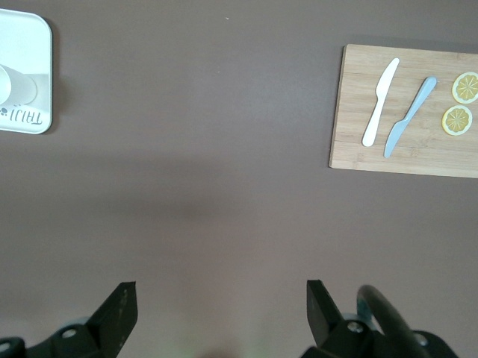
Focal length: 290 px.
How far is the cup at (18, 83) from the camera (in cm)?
49.2
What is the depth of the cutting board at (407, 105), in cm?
56.8
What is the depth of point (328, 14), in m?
0.548
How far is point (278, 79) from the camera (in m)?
0.568
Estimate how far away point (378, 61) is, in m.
0.557
